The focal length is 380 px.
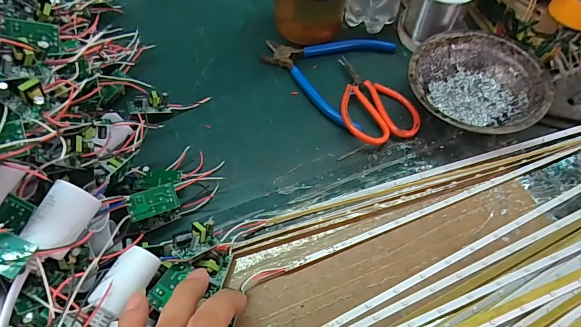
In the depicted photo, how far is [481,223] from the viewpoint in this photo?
0.33 m

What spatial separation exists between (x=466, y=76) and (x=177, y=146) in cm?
31.0

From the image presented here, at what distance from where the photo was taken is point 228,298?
0.24m

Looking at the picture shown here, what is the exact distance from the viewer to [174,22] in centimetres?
46.3

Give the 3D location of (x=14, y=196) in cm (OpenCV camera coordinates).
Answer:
(-17.4, 2.1, 24.0)

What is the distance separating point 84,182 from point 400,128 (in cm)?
28.1

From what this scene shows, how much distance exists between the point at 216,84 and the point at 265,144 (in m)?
0.10

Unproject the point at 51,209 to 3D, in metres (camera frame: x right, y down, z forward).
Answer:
(-0.146, 0.028, 0.233)

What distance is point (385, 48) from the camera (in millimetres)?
429

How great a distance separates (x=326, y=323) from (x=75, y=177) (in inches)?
8.66

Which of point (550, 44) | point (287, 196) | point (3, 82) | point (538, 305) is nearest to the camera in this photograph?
point (3, 82)

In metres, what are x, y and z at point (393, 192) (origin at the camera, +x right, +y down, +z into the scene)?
(0.091, 0.025, 0.336)

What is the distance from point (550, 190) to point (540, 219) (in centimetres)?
3.8

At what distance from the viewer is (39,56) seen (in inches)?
9.22

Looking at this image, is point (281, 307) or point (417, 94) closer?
point (281, 307)

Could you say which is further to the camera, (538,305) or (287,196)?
(287,196)

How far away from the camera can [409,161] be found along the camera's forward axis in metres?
0.36

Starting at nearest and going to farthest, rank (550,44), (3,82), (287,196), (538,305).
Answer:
1. (3,82)
2. (538,305)
3. (287,196)
4. (550,44)

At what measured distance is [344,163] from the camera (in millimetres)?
360

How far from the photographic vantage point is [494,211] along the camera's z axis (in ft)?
1.09

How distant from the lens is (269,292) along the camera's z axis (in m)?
0.29

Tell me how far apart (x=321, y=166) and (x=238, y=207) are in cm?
8.6

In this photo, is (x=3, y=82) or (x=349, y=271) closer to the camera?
(x=3, y=82)
